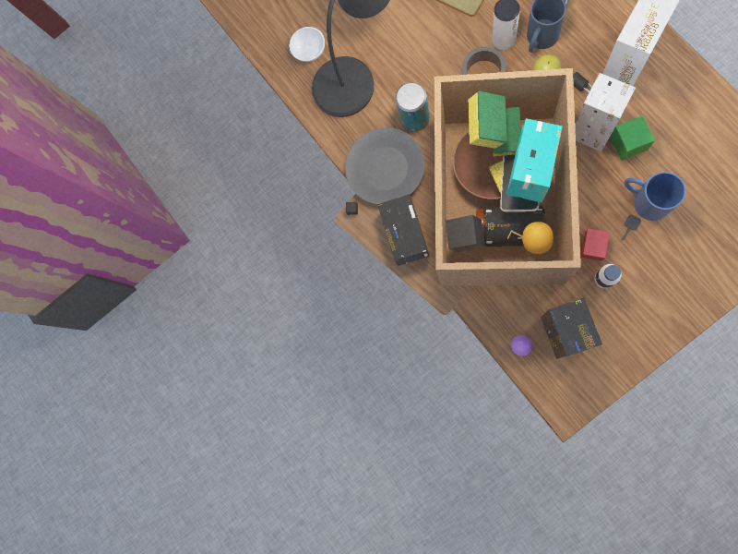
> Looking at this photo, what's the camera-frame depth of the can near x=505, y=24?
Around 4.6 ft
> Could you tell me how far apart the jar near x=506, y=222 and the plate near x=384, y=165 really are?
Around 1.0 ft
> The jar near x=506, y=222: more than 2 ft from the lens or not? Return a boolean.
True
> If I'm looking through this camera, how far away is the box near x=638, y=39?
Around 4.2 ft
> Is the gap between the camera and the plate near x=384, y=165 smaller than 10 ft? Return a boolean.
True
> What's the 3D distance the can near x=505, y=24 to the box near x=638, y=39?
Around 0.9 ft
